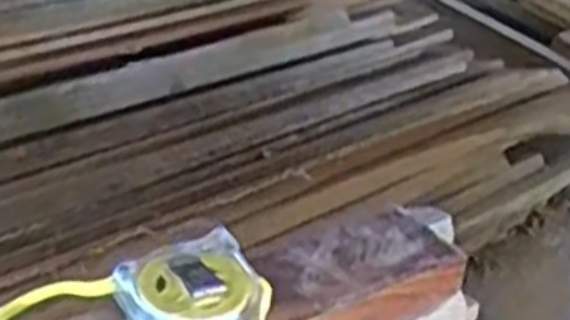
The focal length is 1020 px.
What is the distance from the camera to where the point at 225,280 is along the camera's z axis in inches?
20.04

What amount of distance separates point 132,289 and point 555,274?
1.54 meters

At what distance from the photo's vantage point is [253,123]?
68.05 inches

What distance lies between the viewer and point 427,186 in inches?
77.66

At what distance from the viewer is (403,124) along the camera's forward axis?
196.1 cm

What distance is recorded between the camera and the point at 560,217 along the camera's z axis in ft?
7.34

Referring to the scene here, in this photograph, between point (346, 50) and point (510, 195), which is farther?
point (510, 195)

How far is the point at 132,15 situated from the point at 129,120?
0.534 feet

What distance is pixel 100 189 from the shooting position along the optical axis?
159.8cm

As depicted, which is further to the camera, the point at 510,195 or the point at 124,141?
the point at 510,195

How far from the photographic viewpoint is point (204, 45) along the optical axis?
167.4 centimetres

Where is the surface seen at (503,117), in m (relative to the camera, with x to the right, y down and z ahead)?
(0.443, -0.086, 2.067)

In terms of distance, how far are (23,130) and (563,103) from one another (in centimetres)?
115.3

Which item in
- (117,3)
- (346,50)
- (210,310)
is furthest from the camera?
(346,50)

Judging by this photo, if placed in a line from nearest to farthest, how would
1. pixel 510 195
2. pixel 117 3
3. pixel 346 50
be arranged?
pixel 117 3
pixel 346 50
pixel 510 195

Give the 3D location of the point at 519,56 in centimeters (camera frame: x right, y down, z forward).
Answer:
(50.8, -22.5, 221.1)

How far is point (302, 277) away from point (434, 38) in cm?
147.8

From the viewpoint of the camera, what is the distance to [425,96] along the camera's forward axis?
1.98 meters

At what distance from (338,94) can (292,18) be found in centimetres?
18.5

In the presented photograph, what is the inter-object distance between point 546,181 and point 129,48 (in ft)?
3.22

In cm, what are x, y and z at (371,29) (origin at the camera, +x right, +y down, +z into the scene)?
(15.7, -23.6, 186.0)

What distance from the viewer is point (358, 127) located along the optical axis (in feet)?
6.20

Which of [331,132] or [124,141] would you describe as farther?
[331,132]
